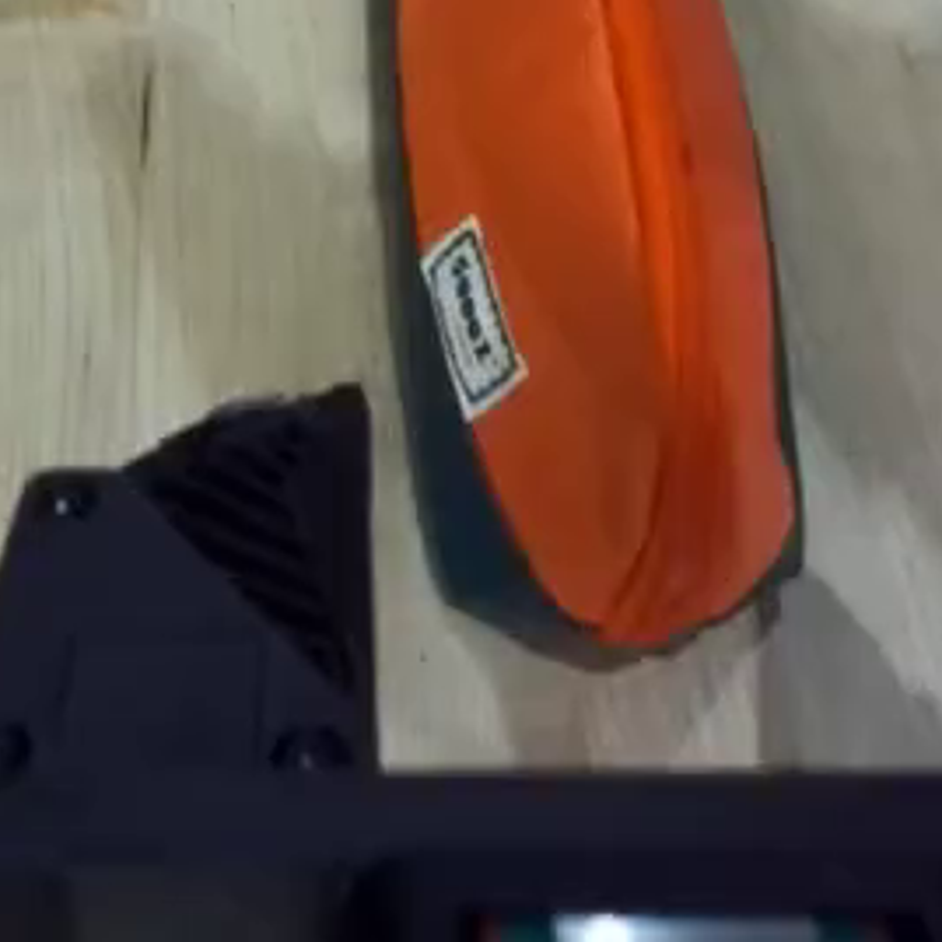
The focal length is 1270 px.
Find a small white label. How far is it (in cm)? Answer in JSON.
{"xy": [471, 313], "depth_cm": 23.9}
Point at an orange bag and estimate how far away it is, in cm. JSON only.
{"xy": [593, 351], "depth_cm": 21.2}
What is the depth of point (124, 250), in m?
0.305
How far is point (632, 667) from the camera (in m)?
0.265
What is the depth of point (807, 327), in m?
0.311
